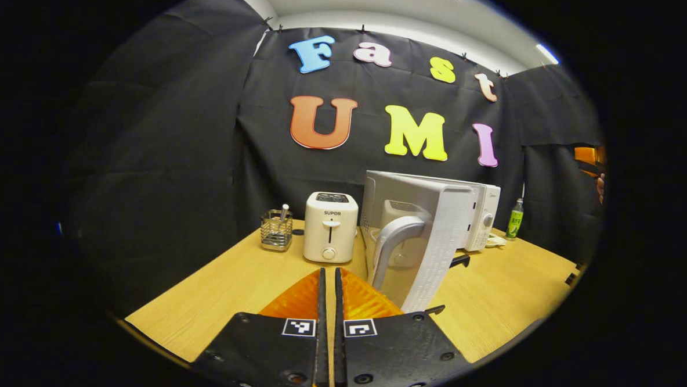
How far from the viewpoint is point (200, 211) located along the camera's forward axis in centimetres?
55.4

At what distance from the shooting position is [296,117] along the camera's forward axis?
0.74 m

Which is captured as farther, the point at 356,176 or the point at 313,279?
the point at 356,176

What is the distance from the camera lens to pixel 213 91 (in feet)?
1.61

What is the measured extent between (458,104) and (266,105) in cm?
104.2

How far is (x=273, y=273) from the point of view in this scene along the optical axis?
1.029 ft

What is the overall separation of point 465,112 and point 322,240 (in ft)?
3.58

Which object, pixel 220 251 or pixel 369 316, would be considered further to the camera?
pixel 220 251

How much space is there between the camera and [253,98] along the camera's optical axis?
68.7 cm

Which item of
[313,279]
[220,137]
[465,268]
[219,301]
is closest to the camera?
[313,279]

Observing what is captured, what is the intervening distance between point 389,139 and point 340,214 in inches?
23.37

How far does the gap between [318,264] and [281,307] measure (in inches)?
12.44

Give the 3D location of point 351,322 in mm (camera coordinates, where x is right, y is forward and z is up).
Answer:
(5, 67, -68)

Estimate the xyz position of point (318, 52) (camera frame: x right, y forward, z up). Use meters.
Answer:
(-0.126, 0.721, 0.866)

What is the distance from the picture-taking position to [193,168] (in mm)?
505

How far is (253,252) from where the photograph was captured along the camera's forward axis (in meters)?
0.38

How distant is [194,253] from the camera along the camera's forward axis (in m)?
0.52

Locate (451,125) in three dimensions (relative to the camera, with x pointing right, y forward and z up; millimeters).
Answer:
(588, 823, 411)

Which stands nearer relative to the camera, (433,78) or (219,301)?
(219,301)

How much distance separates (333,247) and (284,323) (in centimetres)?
32.2

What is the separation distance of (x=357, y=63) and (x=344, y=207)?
91.0cm

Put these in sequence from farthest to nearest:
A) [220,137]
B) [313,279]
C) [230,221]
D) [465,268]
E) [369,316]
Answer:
[230,221] > [220,137] > [465,268] > [313,279] > [369,316]

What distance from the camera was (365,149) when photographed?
0.80 meters
